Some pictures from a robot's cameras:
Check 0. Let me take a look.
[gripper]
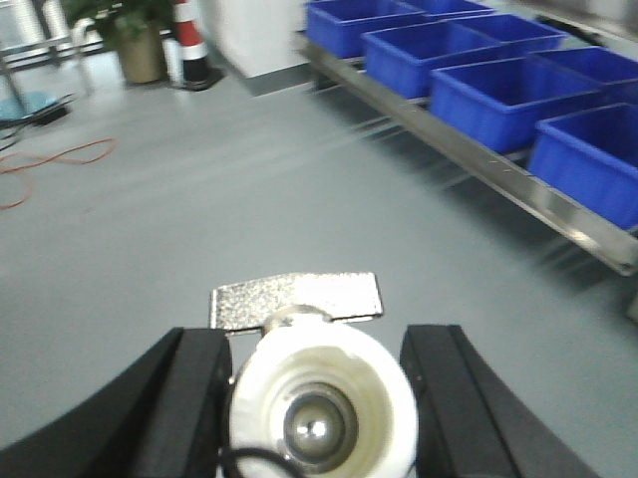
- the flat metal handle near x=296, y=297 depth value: 0.18 m.
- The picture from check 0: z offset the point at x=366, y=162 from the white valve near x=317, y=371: 2.05 m.
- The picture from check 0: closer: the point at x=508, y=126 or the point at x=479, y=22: The point at x=508, y=126.
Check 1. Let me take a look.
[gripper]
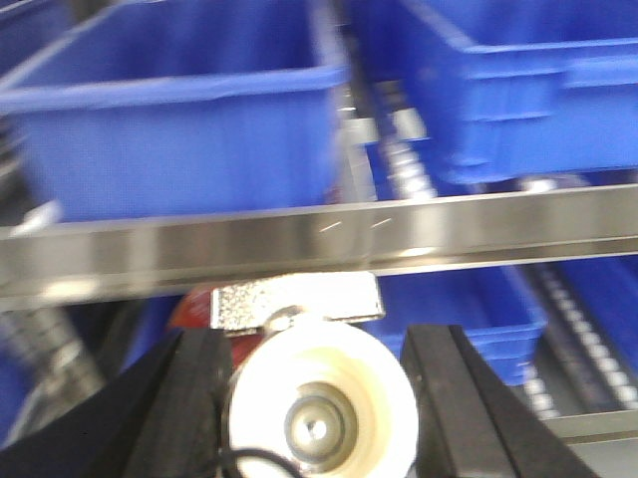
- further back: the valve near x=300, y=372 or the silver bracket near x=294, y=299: The silver bracket.
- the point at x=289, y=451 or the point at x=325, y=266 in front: The point at x=289, y=451.
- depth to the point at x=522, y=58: 0.51 m.
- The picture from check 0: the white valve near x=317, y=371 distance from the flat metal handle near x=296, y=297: 0.07 m.
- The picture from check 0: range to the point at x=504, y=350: 1.39 m.
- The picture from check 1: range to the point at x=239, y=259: 0.56 m.
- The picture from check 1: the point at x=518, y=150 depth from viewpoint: 0.59 m.
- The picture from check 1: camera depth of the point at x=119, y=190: 0.54 m.
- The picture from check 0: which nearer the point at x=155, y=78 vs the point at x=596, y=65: The point at x=596, y=65.
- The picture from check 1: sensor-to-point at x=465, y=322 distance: 1.05 m.
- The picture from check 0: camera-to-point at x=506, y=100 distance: 1.98 m.
